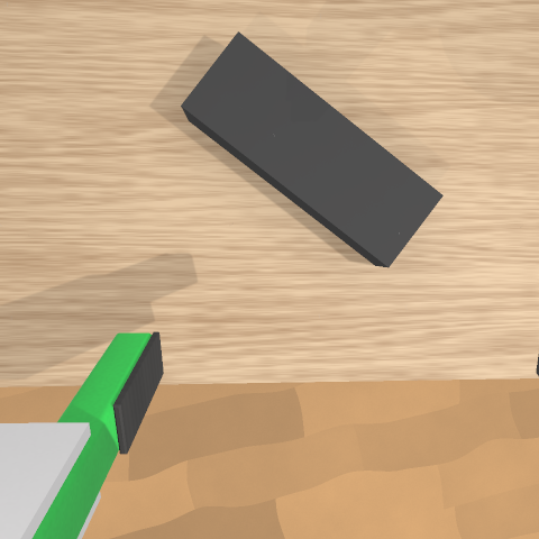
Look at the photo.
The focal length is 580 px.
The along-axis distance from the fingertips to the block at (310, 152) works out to 17.6 cm.
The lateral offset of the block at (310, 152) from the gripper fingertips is 1.0 cm left.
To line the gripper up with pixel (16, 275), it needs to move 17.5 cm left.
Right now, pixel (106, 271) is 22.4 cm from the gripper tips.
